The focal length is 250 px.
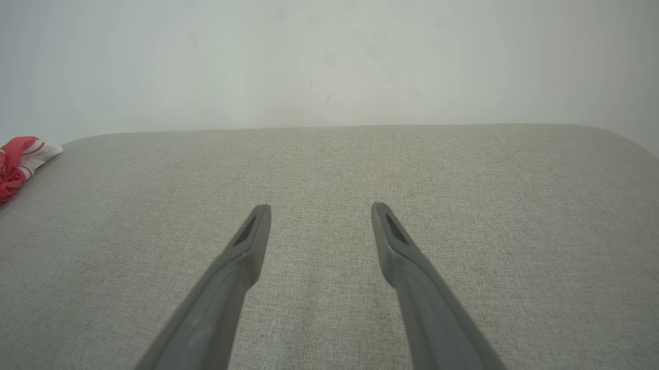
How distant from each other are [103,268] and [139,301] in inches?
2.43

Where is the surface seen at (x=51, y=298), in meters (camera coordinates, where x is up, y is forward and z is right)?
(-0.082, 0.203, -0.241)

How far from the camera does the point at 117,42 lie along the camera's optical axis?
523 millimetres

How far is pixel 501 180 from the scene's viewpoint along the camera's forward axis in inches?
10.14

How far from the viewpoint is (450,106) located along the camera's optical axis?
1.665ft

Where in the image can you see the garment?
(20, 164)

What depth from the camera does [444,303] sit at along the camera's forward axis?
0.065 metres

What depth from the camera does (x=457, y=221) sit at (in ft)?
0.724

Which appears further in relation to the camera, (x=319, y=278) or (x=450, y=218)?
(x=450, y=218)

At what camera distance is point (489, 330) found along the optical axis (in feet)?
0.513

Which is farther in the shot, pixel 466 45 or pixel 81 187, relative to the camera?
pixel 466 45

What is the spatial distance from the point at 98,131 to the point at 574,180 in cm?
101.5

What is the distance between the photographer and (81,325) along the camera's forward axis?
18.6cm

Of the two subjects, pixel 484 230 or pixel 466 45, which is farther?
pixel 466 45

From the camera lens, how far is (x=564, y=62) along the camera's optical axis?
0.427 meters

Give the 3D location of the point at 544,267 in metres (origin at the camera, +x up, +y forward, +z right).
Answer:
(-0.047, 0.182, 0.160)

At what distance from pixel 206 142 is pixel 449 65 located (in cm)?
45.6

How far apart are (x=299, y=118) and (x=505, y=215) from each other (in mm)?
468
